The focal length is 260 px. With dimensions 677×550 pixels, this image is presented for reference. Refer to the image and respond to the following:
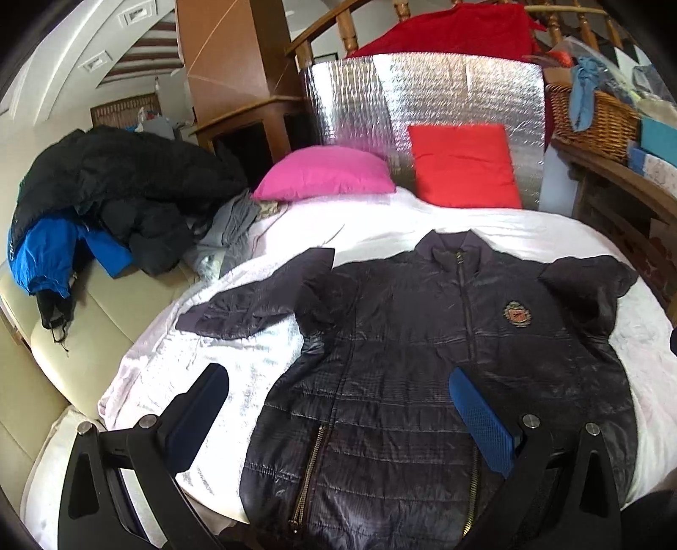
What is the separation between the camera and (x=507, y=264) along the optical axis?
1.386 feet

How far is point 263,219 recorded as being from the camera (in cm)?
70.3

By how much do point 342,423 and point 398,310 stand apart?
0.203 m

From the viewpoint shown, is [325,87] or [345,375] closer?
[345,375]

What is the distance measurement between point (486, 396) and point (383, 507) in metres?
0.187

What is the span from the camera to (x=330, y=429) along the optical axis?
25.3 cm

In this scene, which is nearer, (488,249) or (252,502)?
(252,502)

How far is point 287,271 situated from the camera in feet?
1.314

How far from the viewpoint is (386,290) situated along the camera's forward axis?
0.441m

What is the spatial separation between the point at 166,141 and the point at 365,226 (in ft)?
2.055

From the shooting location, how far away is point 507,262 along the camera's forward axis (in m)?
0.427

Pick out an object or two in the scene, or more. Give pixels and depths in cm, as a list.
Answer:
- red pillow [463,165]: 76.0 cm
- white bed cover [253,346]: 40.6 cm
- pink pillow [326,173]: 62.5 cm
- silver foil panel [423,93]: 75.1 cm
- dark quilted jacket [423,360]: 31.2 cm

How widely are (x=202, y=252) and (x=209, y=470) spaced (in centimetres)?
51.4

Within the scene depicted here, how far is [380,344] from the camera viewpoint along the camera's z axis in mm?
350

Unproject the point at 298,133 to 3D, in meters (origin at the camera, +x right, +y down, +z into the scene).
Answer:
(-0.159, -0.637, 0.911)

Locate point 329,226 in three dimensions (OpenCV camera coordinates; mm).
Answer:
(-20, -166, 667)

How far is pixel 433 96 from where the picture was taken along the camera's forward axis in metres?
0.747

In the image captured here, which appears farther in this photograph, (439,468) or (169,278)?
(169,278)
